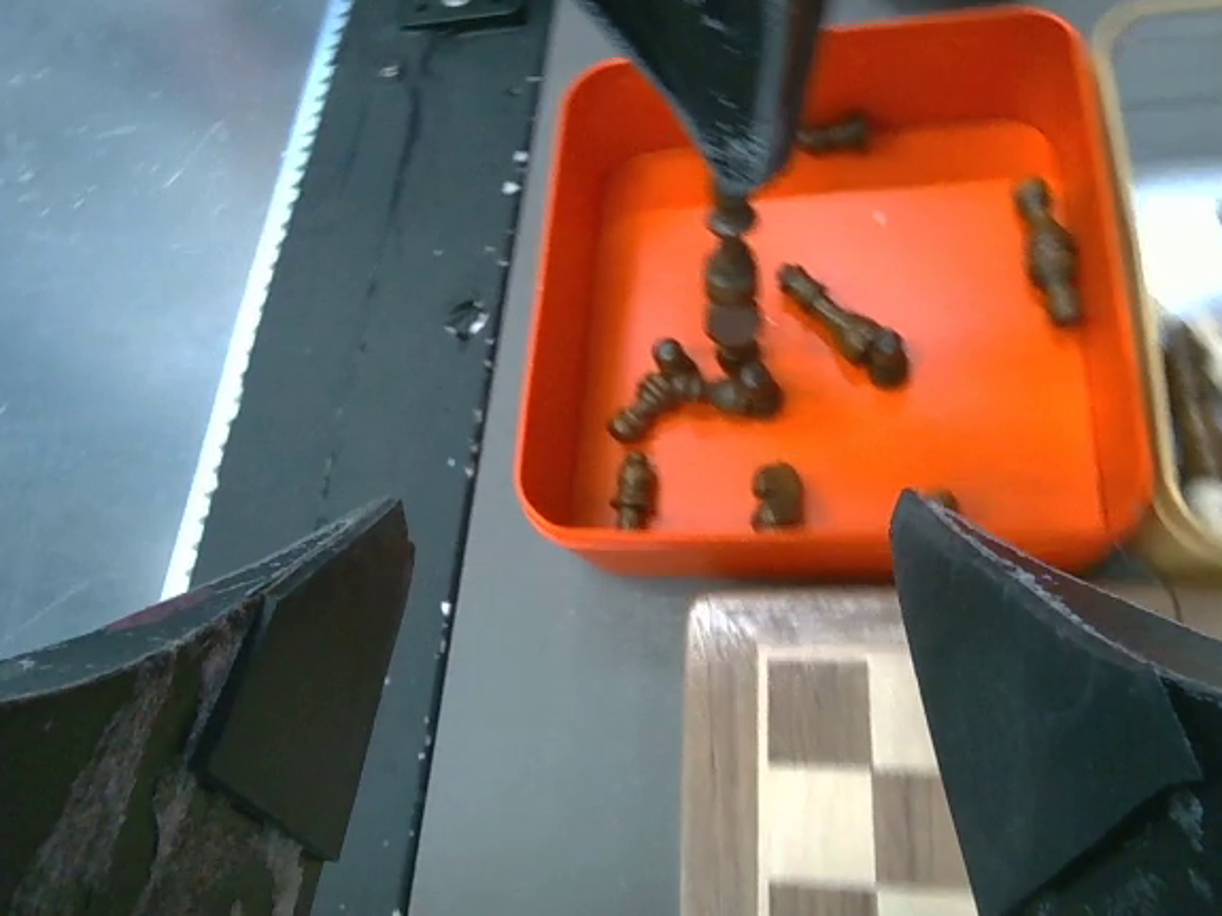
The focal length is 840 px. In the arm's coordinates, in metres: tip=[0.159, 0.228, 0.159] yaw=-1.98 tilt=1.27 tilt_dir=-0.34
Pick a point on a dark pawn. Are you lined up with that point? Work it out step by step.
Dark pawn: pixel (1050, 251)
Spot straight below the gripper: (732, 624)
Gap right in the image ~ 0.115 m
Gap up in the image ~ 0.125 m
Image right, in the arm's axes = (cos(yaw), sin(yaw)) = (cos(-1.98), sin(-1.98)) = (-0.398, -0.917)
Image up, in the arm's axes = (-sin(yaw), cos(yaw)) = (0.917, -0.398)
Move = gap right * image right + gap up * image up = 0.115 * (-0.398, -0.917) + 0.125 * (0.917, -0.398) = (0.069, -0.155) m
Goal = tip + move = (0.159, 0.228) + (0.069, -0.155) = (0.228, 0.073) m
Distance to move = sqrt(0.069**2 + (-0.155)**2) = 0.170 m
Lined up (within 0.02 m)? 0.170 >= 0.02, so no
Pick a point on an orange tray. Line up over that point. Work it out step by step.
Orange tray: pixel (1019, 415)
Spot straight below the gripper: (732, 624)
Gap right in the image ~ 0.099 m
Gap up in the image ~ 0.070 m
Image right, in the arm's axes = (cos(yaw), sin(yaw)) = (cos(-1.98), sin(-1.98)) = (-0.398, -0.917)
Image up, in the arm's axes = (-sin(yaw), cos(yaw)) = (0.917, -0.398)
Move = gap right * image right + gap up * image up = 0.099 * (-0.398, -0.917) + 0.070 * (0.917, -0.398) = (0.025, -0.119) m
Goal = tip + move = (0.159, 0.228) + (0.025, -0.119) = (0.184, 0.109) m
Distance to move = sqrt(0.025**2 + (-0.119)**2) = 0.122 m
Lined up to begin with (within 0.02 m)? 0.122 >= 0.02, so no
